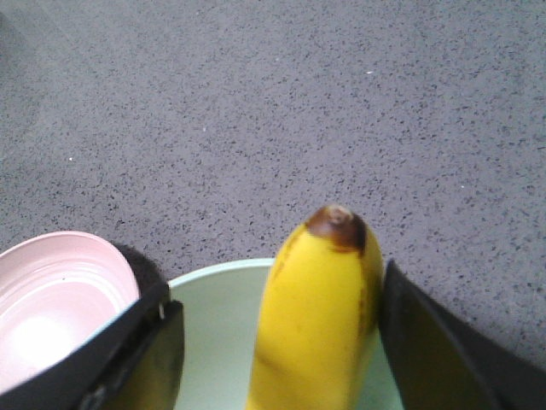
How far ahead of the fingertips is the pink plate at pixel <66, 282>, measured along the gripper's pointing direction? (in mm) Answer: About 177 millimetres.
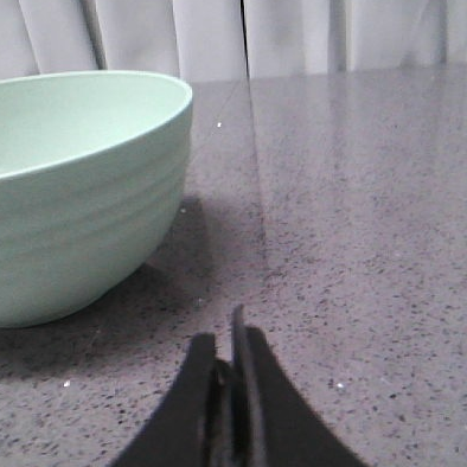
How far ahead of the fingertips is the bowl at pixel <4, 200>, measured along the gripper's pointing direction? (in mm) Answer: About 101 millimetres.
